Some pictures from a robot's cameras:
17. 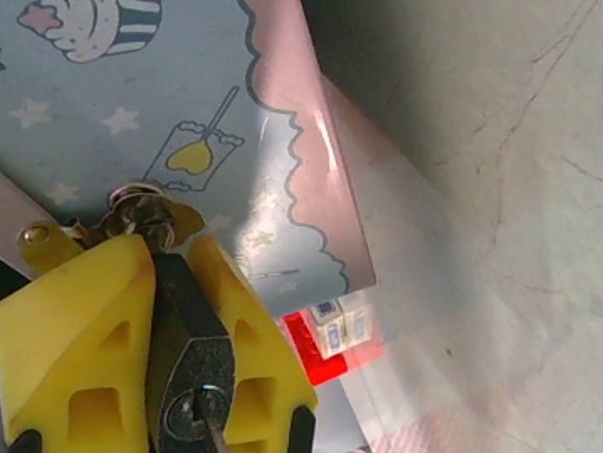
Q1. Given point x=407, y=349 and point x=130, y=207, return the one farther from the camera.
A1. point x=407, y=349

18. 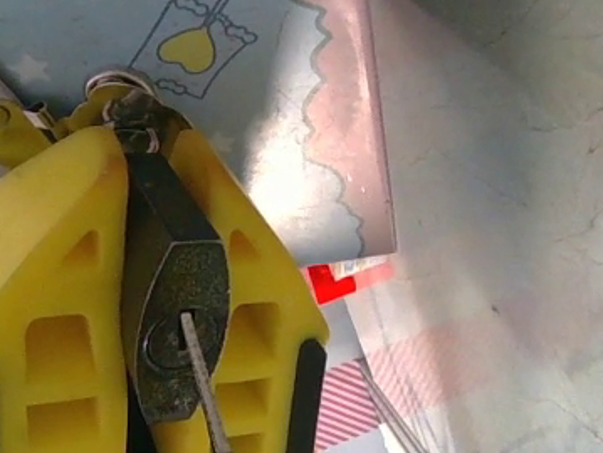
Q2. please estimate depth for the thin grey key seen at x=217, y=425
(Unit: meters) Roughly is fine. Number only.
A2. 0.09

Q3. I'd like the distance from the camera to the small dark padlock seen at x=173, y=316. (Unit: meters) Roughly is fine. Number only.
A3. 0.09

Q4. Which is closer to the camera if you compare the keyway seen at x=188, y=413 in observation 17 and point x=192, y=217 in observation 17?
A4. keyway seen at x=188, y=413 in observation 17

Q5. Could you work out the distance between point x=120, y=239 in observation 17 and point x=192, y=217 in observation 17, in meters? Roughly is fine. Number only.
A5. 0.02

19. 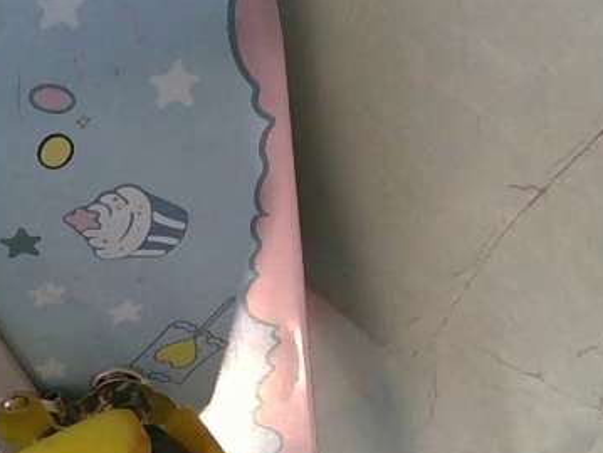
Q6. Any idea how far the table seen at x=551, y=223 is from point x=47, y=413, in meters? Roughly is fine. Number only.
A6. 0.10

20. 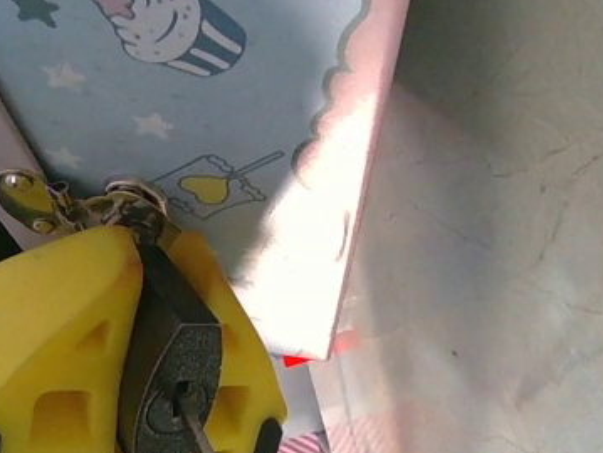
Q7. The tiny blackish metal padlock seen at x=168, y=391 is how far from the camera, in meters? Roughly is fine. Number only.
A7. 0.10

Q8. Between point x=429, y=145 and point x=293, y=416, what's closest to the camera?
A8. point x=429, y=145

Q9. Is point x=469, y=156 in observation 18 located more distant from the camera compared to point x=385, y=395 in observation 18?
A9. no

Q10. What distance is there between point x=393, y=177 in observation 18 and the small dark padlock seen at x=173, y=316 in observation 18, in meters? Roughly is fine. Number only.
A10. 0.21

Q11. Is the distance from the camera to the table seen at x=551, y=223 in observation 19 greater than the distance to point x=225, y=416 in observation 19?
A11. no

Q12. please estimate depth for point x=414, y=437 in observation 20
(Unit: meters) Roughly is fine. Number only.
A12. 0.33

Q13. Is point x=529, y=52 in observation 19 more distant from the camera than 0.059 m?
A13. yes

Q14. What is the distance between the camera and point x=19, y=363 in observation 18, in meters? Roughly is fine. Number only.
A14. 0.09

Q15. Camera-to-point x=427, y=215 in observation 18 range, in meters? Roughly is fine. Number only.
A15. 0.27

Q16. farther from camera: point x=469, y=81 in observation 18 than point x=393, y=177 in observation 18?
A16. no

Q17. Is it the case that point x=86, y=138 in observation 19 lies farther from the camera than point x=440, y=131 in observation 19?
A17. no

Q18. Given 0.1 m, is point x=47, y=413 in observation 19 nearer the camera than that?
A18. no

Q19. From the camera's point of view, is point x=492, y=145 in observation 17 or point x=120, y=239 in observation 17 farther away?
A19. point x=492, y=145 in observation 17

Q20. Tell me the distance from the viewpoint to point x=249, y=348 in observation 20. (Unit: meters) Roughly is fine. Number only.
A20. 0.12

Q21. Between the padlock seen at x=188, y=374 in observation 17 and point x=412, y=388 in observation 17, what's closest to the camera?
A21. padlock seen at x=188, y=374 in observation 17

